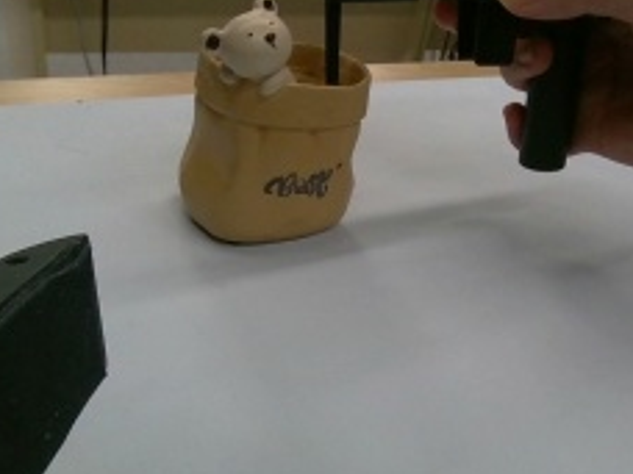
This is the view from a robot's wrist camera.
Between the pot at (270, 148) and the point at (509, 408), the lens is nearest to the point at (509, 408).
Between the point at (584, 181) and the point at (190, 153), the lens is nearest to the point at (190, 153).
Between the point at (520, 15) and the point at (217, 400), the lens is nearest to the point at (217, 400).
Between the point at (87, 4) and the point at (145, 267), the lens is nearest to the point at (145, 267).
